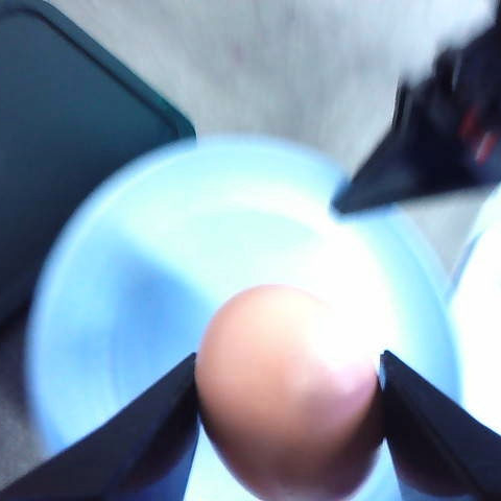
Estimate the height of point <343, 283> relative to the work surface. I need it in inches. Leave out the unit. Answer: 1.7
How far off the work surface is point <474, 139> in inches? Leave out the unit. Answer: 5.2
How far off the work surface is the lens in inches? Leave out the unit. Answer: 10.6
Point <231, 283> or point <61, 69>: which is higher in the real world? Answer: point <231, 283>
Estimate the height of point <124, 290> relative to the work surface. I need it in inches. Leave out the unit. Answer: 1.5
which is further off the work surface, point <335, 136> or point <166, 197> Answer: point <166, 197>
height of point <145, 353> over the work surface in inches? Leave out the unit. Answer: 1.3
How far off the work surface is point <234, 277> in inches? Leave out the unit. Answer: 1.6
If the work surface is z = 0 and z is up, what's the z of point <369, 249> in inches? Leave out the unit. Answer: 1.8
